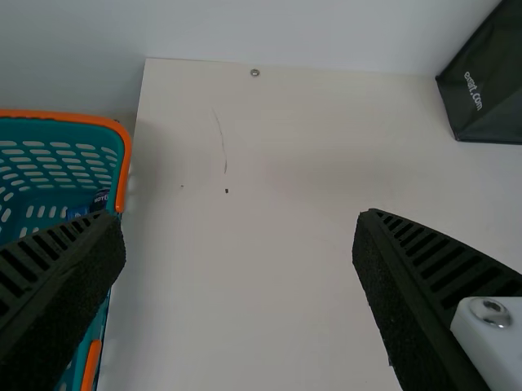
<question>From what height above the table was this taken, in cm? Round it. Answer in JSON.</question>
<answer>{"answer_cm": 39}</answer>
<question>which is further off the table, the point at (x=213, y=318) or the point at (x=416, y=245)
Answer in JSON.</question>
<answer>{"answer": "point at (x=416, y=245)"}</answer>
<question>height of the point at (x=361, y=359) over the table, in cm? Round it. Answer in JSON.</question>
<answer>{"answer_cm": 0}</answer>
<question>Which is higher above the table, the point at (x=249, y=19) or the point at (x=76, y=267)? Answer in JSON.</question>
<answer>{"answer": "point at (x=76, y=267)"}</answer>
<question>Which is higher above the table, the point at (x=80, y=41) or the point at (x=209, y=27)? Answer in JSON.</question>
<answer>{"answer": "point at (x=209, y=27)"}</answer>
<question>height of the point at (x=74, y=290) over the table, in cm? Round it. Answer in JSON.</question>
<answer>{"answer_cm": 29}</answer>
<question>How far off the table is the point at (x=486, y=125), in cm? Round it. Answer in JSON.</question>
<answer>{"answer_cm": 5}</answer>
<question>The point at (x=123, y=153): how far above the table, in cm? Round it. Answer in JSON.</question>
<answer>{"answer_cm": 6}</answer>
